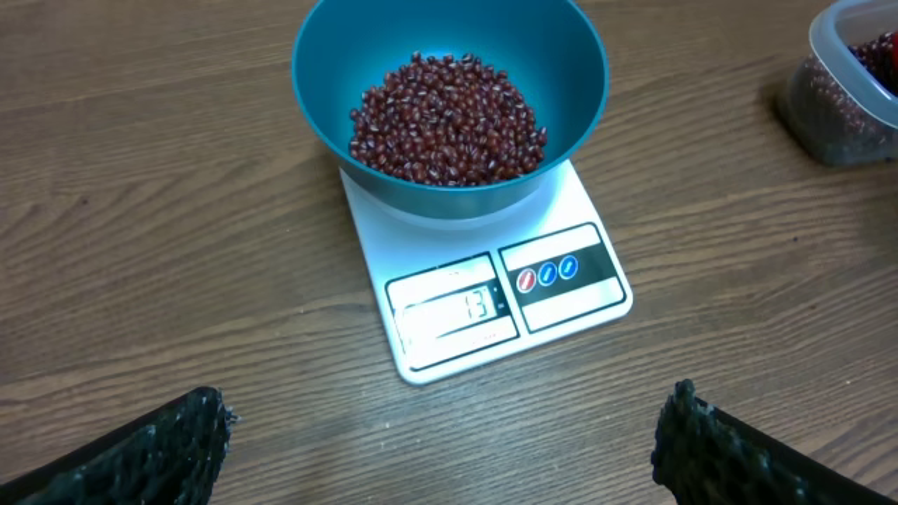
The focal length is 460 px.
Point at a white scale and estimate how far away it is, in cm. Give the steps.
Pixel: (500, 281)
Edge pixels: (372, 280), (596, 213)
Span in pixels = √((596 - 372)² + (280 - 213)²) = 234 px
True span ≈ 15.1 cm
Distance = focal length × true span / span in pixels = 460 × 15.1 / 234 = 29.7 cm
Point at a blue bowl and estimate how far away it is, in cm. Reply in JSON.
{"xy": [531, 35], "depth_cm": 29.0}
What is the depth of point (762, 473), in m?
0.068
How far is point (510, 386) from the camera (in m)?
0.272
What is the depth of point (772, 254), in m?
0.317
